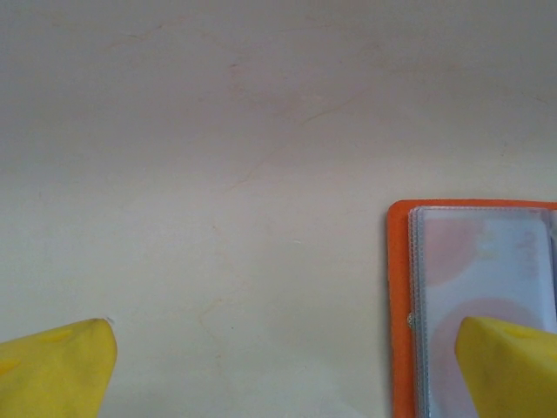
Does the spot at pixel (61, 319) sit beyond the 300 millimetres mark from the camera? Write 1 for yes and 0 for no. 0
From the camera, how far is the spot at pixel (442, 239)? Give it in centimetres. About 14.9 centimetres from the camera.
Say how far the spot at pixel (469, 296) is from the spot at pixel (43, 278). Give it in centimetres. My estimate is 18.4 centimetres.
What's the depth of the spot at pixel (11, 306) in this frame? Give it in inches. Around 5.7 inches.
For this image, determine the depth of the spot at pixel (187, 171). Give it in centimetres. Depth: 15.7 centimetres.
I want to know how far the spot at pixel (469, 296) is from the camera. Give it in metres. Roughly 0.144 metres from the viewpoint.
